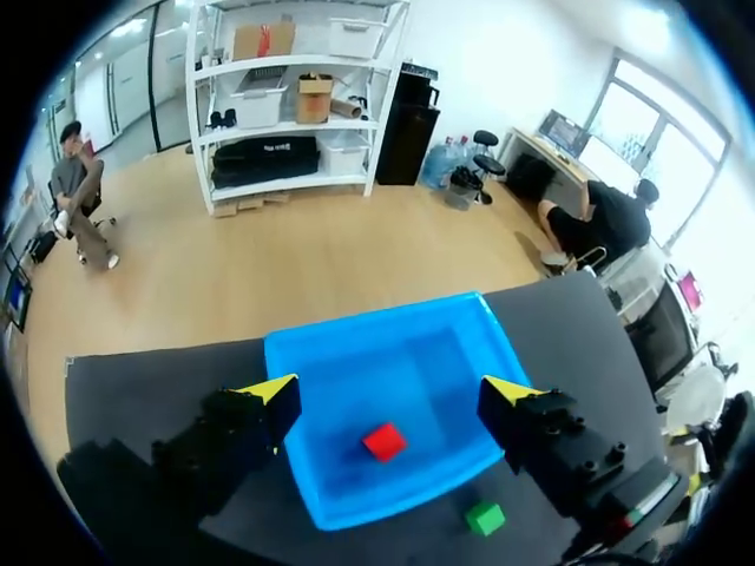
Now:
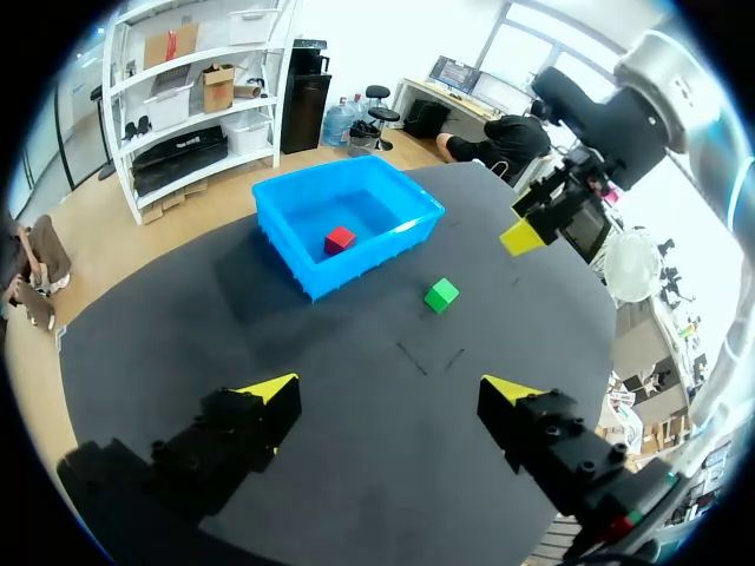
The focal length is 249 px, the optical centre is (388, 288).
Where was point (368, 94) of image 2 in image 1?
[476, 139]
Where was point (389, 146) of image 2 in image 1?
[489, 200]
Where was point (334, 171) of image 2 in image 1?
[412, 314]
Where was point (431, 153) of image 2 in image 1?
[529, 217]
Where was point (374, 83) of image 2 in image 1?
[483, 128]
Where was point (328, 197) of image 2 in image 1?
[393, 340]
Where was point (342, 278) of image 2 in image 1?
[371, 495]
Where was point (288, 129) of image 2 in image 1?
[386, 159]
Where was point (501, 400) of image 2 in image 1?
on the gripper
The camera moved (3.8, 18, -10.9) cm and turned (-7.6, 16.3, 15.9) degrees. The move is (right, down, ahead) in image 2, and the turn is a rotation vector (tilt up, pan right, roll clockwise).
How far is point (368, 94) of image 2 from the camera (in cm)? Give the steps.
In image 1: (476, 139)
Lens distortion: too large to triangulate
Estimated depth ≈ 175.4 cm
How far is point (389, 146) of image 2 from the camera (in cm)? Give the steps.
In image 1: (489, 200)
Lens distortion: too large to triangulate
Estimated depth ≈ 215.7 cm
